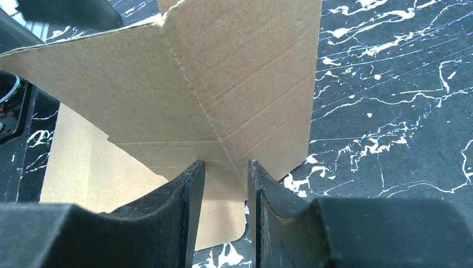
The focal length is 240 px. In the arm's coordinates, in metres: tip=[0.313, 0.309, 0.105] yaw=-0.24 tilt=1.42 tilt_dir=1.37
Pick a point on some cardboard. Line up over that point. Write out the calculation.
Cardboard: at (189, 82)
Where the gripper would land: (224, 165)
Offset right in the picture: about 0.008 m (measured in the arm's xy plane; from this camera angle, the point appears left of the landing spot)
Offset up in the picture: about -0.001 m
Picture right, in the arm's axes = (cos(yaw), sin(yaw)) = (cos(-0.24), sin(-0.24)) = (0.971, -0.238)
Picture up, in the arm's axes = (-sin(yaw), cos(yaw)) = (0.238, 0.971)
Move = offset right * picture right + offset up * picture up = 0.008 * (0.971, -0.238) + (-0.001) * (0.238, 0.971) = (0.008, -0.003) m
Goal = tip + move = (0.313, 0.309) + (0.008, -0.003) = (0.321, 0.306) m
Length of the move = sqrt(0.008^2 + (-0.003)^2) = 0.009 m
Lined up before moving (within 0.02 m)? 0.009 < 0.02, so yes
